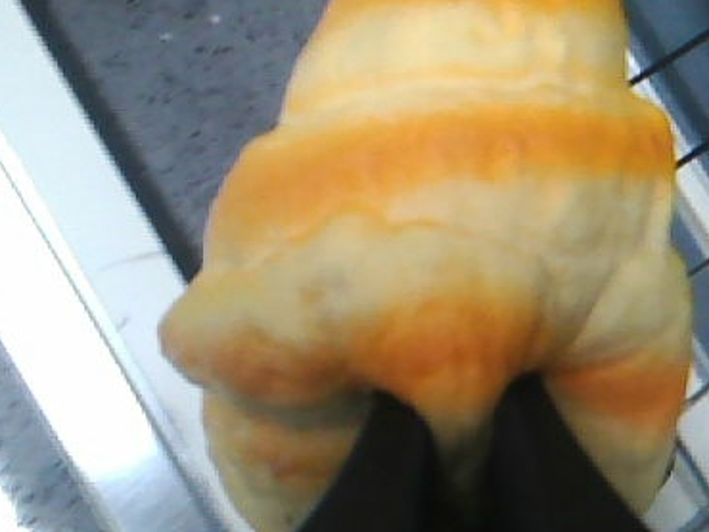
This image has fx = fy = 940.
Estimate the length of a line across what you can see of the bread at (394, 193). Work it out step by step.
Physical size ≈ 5.9 cm
Opposite edges: (211, 211), (673, 167)
Size in pixels = √((673 − 211)² + (211 − 167)²) = 464 px
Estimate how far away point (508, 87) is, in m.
0.11
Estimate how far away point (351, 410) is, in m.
0.10
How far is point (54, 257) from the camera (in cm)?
21.4
